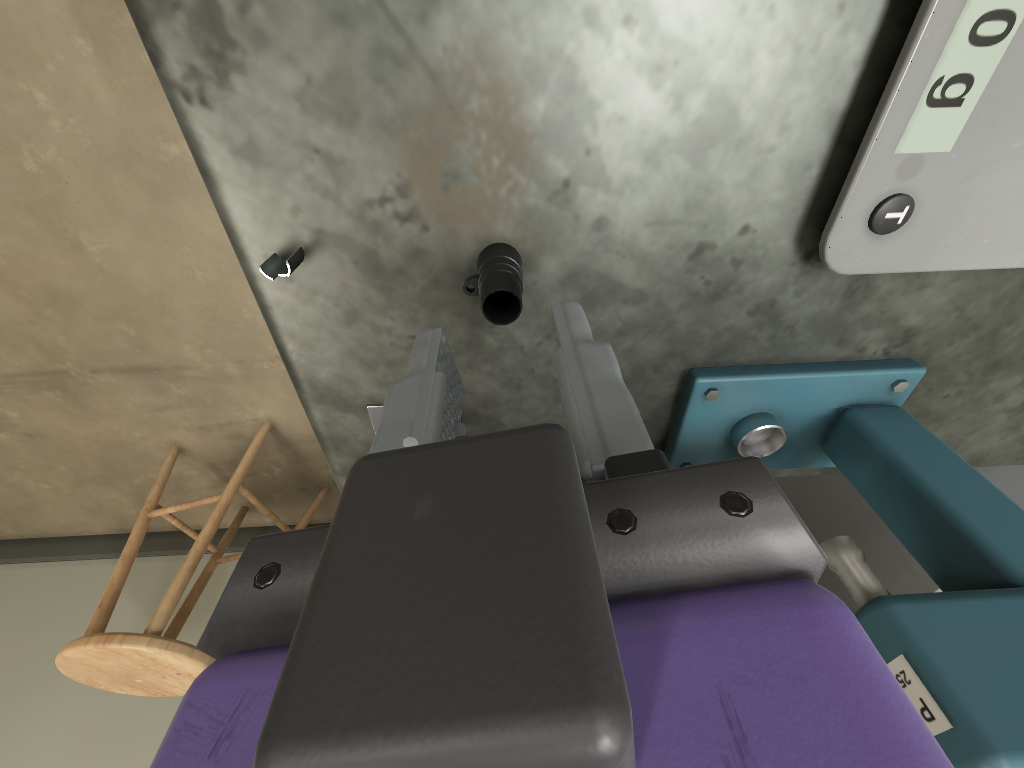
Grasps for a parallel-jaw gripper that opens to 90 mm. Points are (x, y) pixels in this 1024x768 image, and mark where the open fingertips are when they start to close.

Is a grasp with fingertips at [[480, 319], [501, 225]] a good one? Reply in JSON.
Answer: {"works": true}

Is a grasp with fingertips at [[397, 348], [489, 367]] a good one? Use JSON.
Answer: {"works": false, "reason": "misses"}

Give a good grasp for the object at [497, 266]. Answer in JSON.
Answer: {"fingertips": [[469, 236], [531, 308]]}

